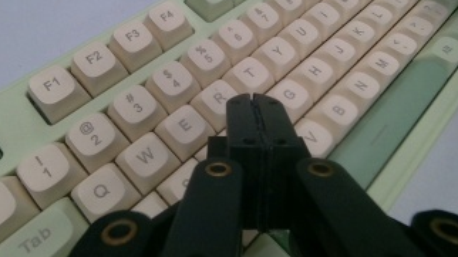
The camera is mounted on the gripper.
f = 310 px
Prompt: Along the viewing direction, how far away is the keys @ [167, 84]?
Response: As far as I can tell, the keys @ [167, 84] are 5 inches from the camera.

